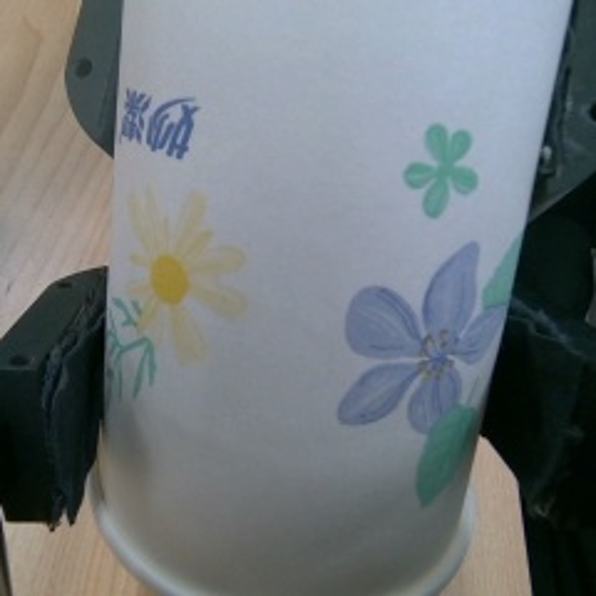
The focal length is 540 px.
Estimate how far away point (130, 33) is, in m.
0.07
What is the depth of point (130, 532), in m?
0.08
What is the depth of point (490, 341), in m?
0.07
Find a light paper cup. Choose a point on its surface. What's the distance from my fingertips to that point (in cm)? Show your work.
Where the fingertips would meet: pixel (276, 307), depth ≈ 11.2 cm
Light paper cup: pixel (329, 147), depth ≈ 5.8 cm
Ahead = object depth − fingertip depth = 5.8 − 11.2 = -5.4 cm
Right of the fingertips ≈ 0.1 cm
Down from the fingertips ≈ -1.8 cm
Total distance = √(ahead² + right² + down²) = √((-5.4)² + 0.1² + (-1.8)²) = 5.7 cm
